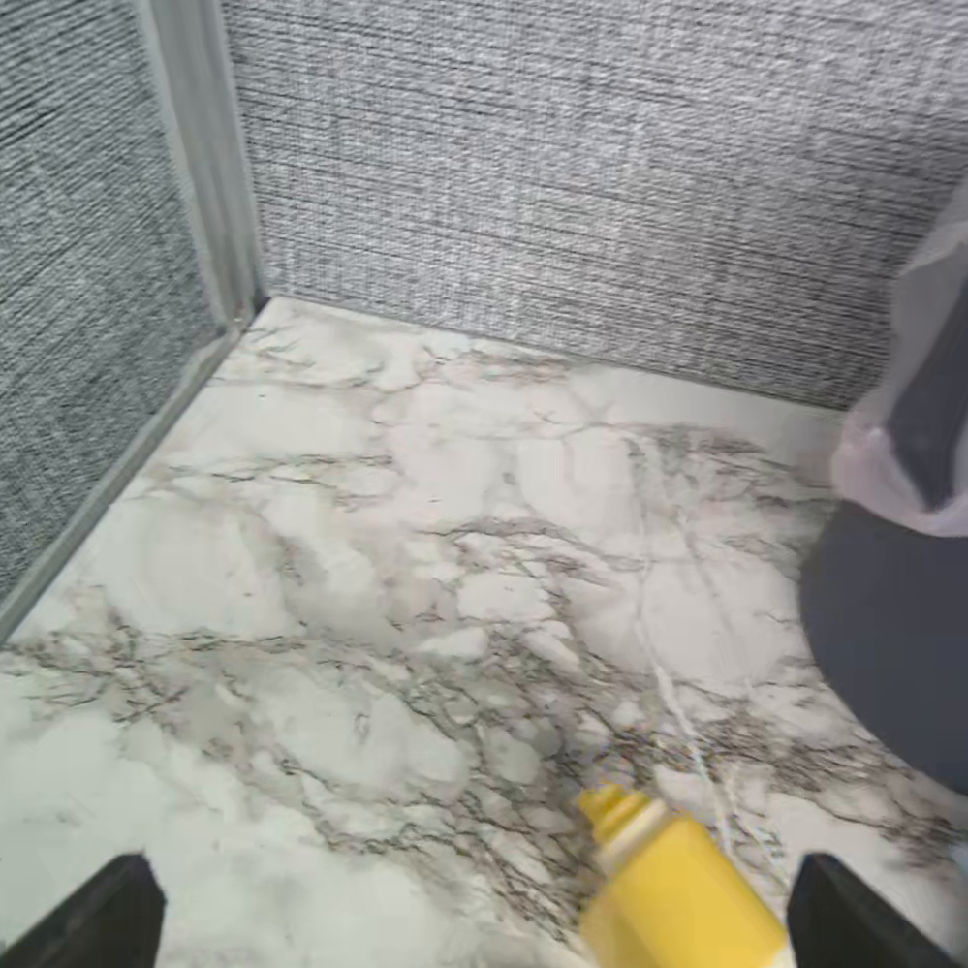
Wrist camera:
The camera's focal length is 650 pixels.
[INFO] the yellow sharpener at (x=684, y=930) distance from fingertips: 16.3 centimeters.
